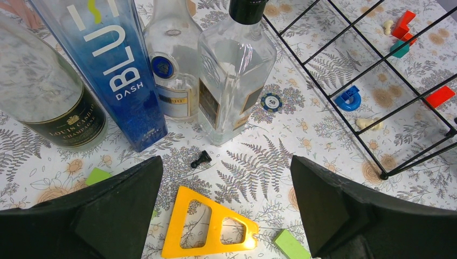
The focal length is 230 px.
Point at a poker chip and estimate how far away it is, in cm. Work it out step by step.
Position in the image: (270, 101)
Edge pixels: (261, 102), (282, 102)
Span in pixels = 282 − 261 = 21 px
Physical span ≈ 4.0 cm
Distance from the camera = focal length × physical span ÷ span in pixels = 230 × 4.0 ÷ 21 = 43.8 cm
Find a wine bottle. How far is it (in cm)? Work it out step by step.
Position in the image: (46, 99)
Edge pixels: (22, 122), (63, 58)
Span in pixels = √((63 − 22)² + (122 − 58)²) = 76 px
Physical span ≈ 8.2 cm
Distance from the camera = focal length × physical span ÷ span in pixels = 230 × 8.2 ÷ 76 = 24.8 cm
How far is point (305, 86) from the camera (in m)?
0.464
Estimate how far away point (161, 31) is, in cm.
25.3
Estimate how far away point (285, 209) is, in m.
0.359
